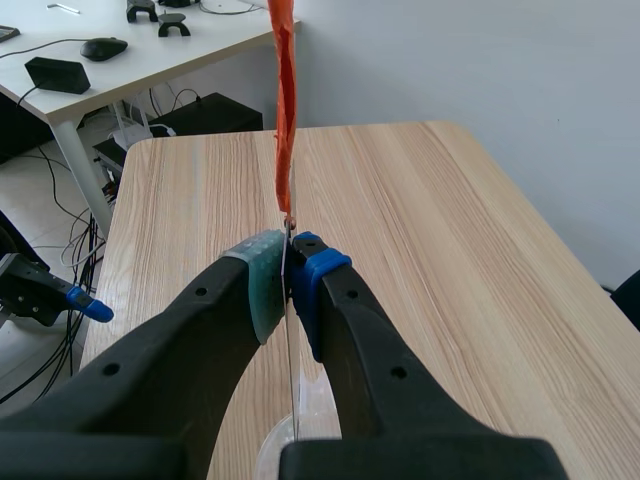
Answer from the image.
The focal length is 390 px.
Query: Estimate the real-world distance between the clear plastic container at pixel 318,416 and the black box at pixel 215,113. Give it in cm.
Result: Approximately 108.9 cm.
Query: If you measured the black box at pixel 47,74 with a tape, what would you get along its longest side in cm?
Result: Approximately 11.5 cm.
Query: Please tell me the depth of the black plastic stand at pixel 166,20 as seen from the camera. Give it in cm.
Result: Approximately 95.7 cm.
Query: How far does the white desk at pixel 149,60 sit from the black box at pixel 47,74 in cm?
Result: Approximately 20.7 cm.
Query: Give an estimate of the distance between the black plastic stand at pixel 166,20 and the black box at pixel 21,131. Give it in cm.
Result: Approximately 127.2 cm.
